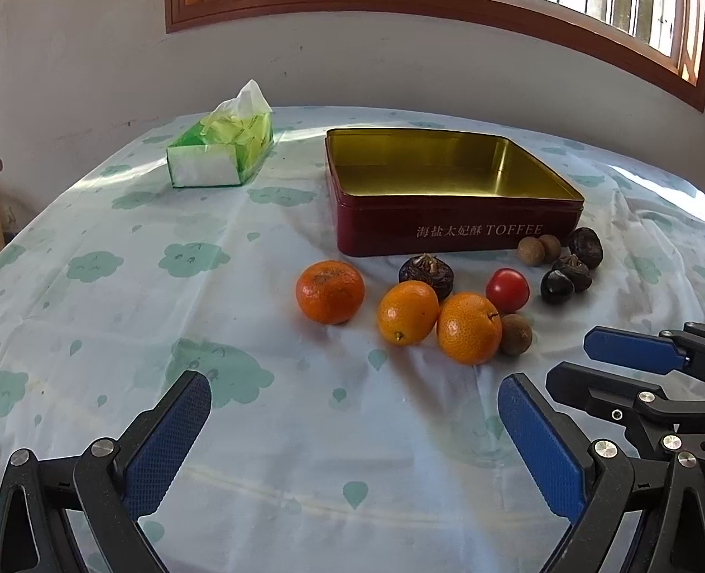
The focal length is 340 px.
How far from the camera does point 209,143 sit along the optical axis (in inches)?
12.95

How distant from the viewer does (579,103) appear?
628 mm

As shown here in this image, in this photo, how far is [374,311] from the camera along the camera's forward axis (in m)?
0.224

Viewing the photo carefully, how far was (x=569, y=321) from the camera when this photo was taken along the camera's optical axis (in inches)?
8.56

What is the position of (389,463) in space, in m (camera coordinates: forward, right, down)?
(0.150, 0.018, 0.085)

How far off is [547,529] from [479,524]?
38mm

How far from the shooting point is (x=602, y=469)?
56 mm

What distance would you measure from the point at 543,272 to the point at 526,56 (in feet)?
2.155

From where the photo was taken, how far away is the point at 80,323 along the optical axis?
0.201 meters

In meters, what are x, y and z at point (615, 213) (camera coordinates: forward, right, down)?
(0.337, 0.335, -0.089)

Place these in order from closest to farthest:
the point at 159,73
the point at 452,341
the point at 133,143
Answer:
the point at 452,341
the point at 133,143
the point at 159,73

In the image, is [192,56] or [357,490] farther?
[192,56]

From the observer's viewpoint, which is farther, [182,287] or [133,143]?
[133,143]

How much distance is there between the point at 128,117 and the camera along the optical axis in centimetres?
77.9

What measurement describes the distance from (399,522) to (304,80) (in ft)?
2.749

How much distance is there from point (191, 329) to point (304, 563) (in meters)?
0.156

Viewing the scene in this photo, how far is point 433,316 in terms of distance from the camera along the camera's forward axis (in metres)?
0.193

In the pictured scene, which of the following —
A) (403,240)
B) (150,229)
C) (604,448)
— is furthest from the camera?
(150,229)

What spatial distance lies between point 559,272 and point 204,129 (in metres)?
0.381

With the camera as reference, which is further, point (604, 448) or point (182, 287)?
point (182, 287)

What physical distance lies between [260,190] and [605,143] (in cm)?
88.7

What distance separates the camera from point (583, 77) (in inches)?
22.85

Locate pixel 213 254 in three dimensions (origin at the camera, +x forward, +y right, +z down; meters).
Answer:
(0.265, -0.114, -0.025)
